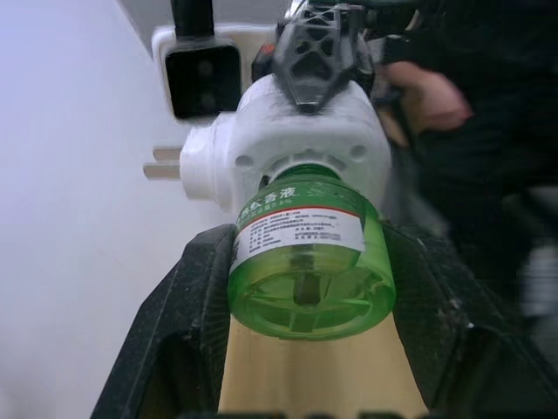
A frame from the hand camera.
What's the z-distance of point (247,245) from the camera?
7.7 cm.

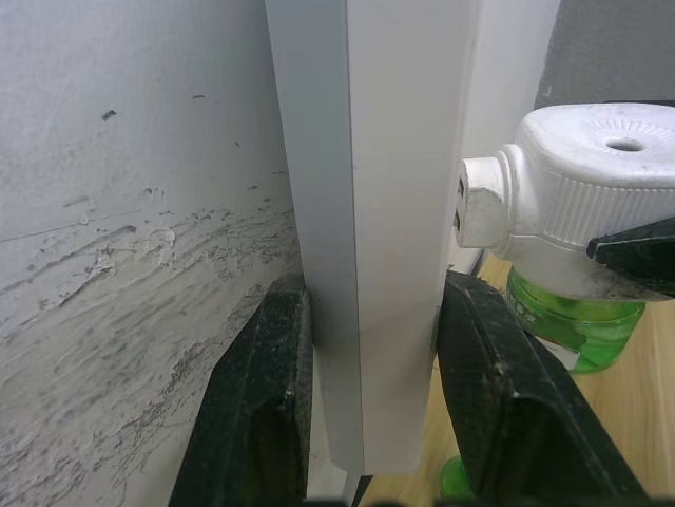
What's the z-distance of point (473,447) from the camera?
6.9 cm.

